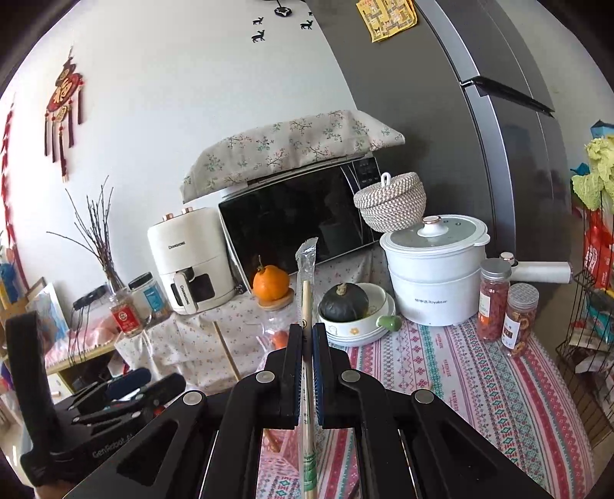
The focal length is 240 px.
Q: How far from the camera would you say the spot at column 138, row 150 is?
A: Depth: 26.3 inches.
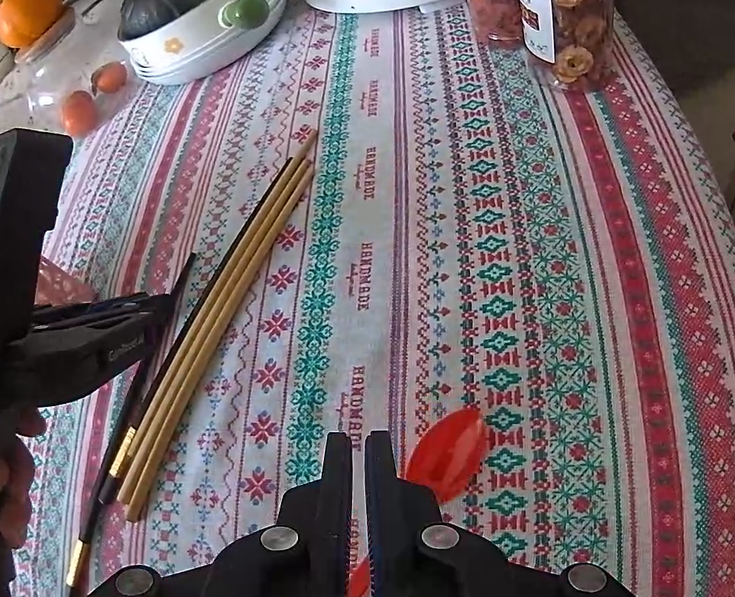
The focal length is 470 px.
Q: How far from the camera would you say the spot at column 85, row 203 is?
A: Depth: 14.3 inches.
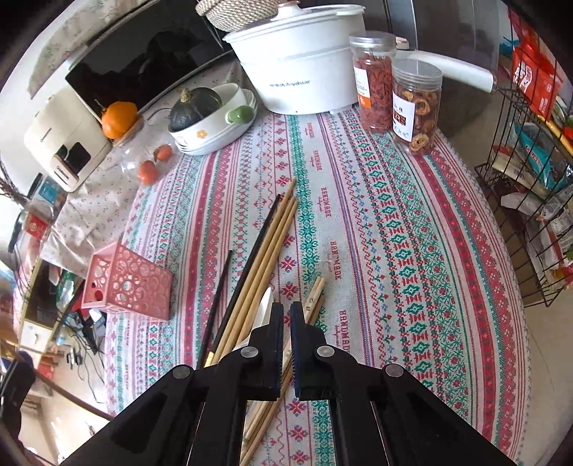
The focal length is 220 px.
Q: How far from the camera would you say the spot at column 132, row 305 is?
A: Depth: 7.5 inches.
